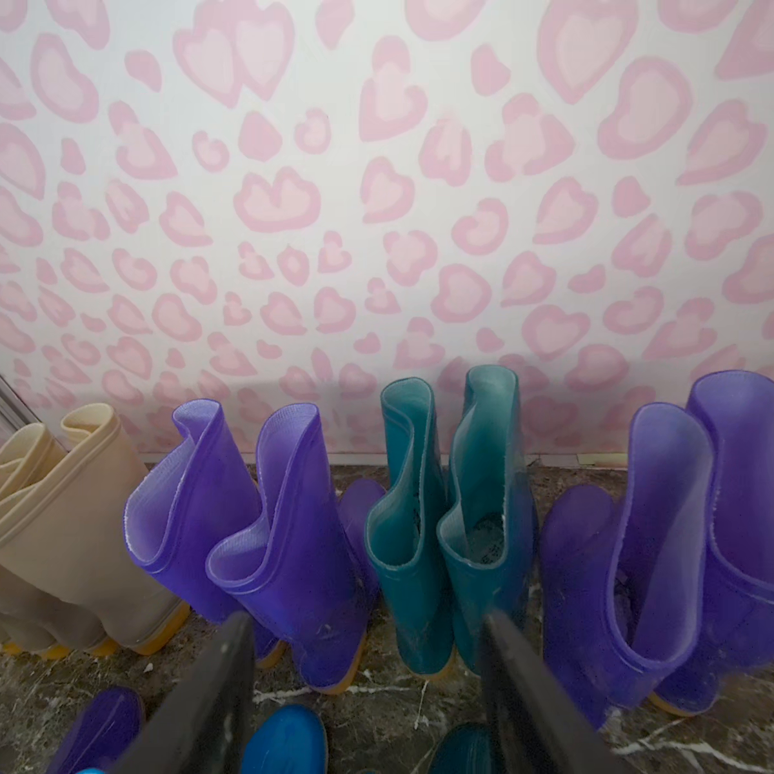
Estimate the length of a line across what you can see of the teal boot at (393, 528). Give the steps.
True size ≈ 4.6 cm
Opposite edges: (365, 530), (435, 526)
Apparent size = √((435 − 365)² + (530 − 526)²) = 70 px
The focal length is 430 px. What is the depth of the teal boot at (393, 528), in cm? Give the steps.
Distance = focal length × true size ÷ apparent size = 430 × 4.6 ÷ 70 = 28.3 cm
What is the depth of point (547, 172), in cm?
41.8
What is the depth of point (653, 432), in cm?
30.0
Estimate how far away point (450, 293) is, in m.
0.514
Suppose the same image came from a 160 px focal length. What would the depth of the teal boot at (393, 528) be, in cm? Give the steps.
Distance = focal length × true size ÷ apparent size = 160 × 4.6 ÷ 70 = 10.5 cm
